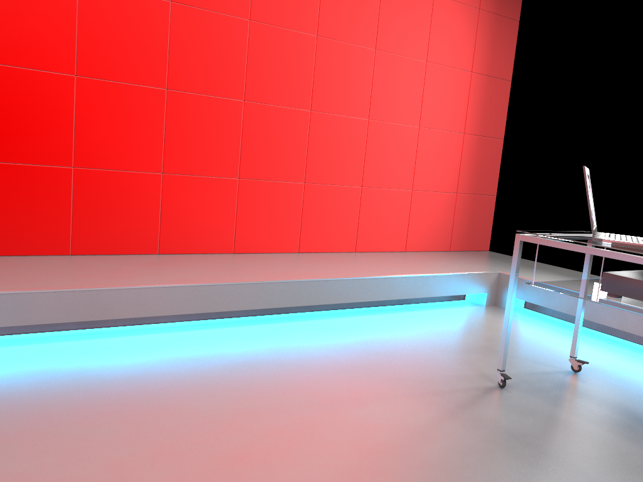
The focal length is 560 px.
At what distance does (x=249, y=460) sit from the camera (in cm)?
166

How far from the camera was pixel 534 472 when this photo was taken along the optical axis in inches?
68.5

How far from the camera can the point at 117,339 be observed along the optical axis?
8.54 feet

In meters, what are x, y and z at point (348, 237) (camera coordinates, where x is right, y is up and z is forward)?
(0.21, 0.03, 4.19)

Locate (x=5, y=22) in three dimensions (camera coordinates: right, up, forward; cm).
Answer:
(-161, 111, 284)

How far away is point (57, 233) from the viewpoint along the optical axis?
312 cm

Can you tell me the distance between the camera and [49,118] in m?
3.01

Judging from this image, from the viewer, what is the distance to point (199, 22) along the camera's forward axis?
11.0 ft

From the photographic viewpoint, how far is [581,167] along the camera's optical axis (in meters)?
4.29

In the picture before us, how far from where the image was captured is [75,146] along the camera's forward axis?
310 cm

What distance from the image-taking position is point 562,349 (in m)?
3.08

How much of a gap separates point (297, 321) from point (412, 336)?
25.7 inches

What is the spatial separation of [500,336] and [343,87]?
200cm

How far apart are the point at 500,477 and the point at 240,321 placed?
5.60 feet

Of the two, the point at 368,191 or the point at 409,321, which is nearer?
the point at 409,321

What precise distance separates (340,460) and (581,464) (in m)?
0.80

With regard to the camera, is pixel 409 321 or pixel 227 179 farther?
pixel 227 179

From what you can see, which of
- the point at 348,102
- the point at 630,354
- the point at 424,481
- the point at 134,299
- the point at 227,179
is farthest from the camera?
the point at 348,102

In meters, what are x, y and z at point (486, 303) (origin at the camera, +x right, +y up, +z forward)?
(1.16, -0.44, 3.93)

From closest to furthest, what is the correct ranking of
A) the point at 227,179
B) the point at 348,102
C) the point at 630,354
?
the point at 630,354 < the point at 227,179 < the point at 348,102

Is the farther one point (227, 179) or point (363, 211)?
point (363, 211)

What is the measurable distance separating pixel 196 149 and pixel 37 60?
970mm

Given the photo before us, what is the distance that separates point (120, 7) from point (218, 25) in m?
0.57
